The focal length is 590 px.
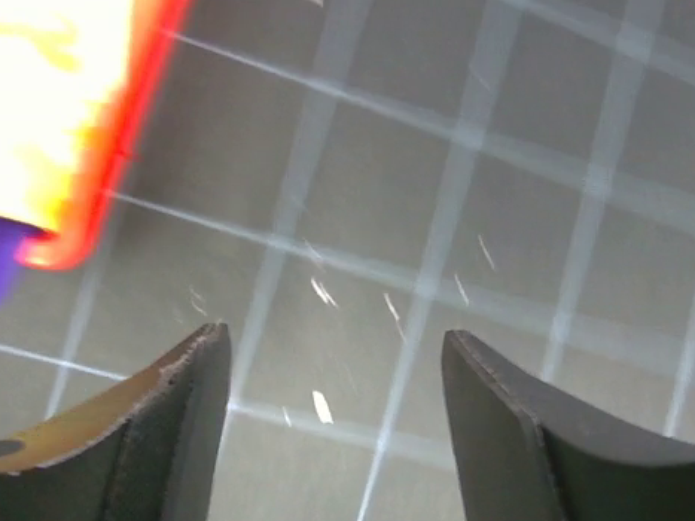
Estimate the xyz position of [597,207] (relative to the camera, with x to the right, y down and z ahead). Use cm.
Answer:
(18.1, -3.8, 42.3)

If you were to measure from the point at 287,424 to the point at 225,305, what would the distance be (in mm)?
87

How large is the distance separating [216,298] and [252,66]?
0.15 metres

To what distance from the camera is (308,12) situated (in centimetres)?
38.7

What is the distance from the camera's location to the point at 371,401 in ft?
1.28

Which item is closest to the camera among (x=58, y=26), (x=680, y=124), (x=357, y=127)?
(x=58, y=26)

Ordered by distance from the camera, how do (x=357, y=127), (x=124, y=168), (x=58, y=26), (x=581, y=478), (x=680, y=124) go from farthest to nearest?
(x=680, y=124) → (x=357, y=127) → (x=124, y=168) → (x=58, y=26) → (x=581, y=478)

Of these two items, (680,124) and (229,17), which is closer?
(229,17)

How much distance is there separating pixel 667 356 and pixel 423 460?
0.659 feet

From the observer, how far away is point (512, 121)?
0.41 metres

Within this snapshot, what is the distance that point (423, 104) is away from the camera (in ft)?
1.31

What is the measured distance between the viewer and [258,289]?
14.83 inches

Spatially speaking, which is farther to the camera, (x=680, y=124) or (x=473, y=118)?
(x=680, y=124)

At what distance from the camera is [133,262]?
363mm

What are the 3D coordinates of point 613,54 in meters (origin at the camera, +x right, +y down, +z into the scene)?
(0.195, -0.151, 0.428)

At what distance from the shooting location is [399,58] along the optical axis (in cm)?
39.8

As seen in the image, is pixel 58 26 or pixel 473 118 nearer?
pixel 58 26

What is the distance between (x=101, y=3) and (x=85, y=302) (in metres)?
0.17

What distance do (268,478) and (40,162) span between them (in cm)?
23.2

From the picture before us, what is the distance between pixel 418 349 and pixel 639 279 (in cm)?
17.6

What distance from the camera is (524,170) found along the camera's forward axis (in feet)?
1.35

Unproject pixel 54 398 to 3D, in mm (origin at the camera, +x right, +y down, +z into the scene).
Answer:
(-179, 84, 352)

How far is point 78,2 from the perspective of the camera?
0.30 m
